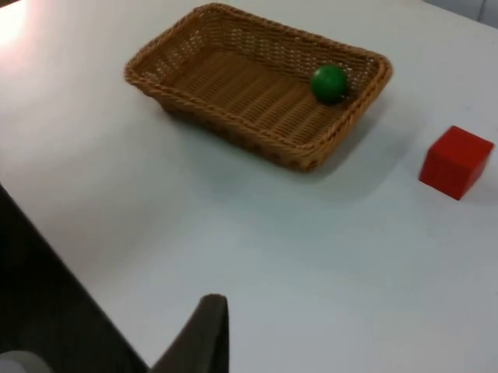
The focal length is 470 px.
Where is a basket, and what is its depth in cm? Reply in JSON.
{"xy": [234, 86], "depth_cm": 63.7}
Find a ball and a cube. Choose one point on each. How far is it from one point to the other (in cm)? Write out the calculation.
Ball: pixel (328, 82), depth ≈ 57.0 cm
Cube: pixel (455, 162), depth ≈ 47.6 cm
Offset in the image plane ≈ 15.1 cm
Depth offset = 57.0 - 47.6 = 9.4 cm
Straight-line distance = √(offset in the image plane² + depth offset²) = √(15.1² + 9.4²) = 17.8 cm
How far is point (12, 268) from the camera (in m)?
1.385
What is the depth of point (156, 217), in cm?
51.0
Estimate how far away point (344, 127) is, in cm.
49.3
